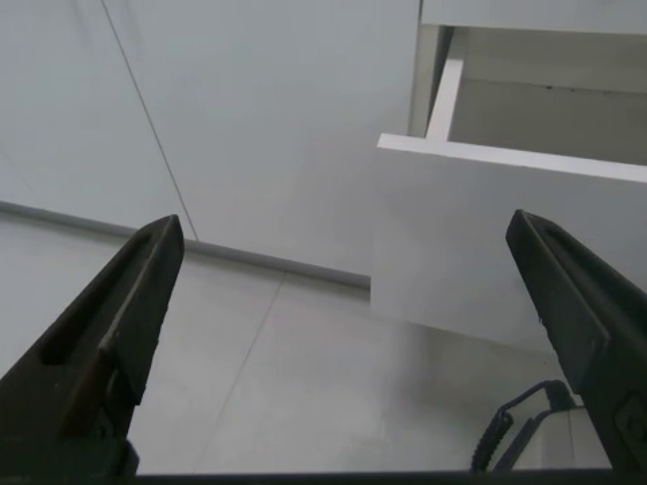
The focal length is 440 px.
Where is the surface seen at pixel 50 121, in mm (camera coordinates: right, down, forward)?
(-447, -197, 710)

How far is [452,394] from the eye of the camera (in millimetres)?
716

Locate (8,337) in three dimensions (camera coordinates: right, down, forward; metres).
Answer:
(-0.608, 0.183, 0.830)

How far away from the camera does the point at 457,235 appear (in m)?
0.35

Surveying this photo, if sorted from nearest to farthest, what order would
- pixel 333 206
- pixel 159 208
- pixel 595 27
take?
pixel 595 27 < pixel 333 206 < pixel 159 208

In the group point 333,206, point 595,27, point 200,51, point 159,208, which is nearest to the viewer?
point 595,27

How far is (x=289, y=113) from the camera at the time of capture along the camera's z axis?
0.57 metres

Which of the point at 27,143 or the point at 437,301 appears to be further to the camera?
the point at 27,143

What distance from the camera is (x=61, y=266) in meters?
0.94

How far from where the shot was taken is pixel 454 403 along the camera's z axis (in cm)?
70.5

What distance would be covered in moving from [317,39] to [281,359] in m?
0.52

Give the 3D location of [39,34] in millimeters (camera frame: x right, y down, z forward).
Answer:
(-389, -285, 595)

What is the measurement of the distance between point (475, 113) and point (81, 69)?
0.56 meters

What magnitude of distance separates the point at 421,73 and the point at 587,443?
0.42 m

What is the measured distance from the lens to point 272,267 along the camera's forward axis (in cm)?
90.3

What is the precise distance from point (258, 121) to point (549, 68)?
0.43m

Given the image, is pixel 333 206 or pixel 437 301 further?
pixel 333 206

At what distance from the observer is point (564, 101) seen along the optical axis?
63.5 centimetres

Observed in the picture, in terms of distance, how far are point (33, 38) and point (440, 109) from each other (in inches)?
22.55

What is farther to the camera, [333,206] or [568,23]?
[333,206]

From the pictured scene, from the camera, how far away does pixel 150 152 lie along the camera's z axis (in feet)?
2.28

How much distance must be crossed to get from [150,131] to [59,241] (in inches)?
19.49

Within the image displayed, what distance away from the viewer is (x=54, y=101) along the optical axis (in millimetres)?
676
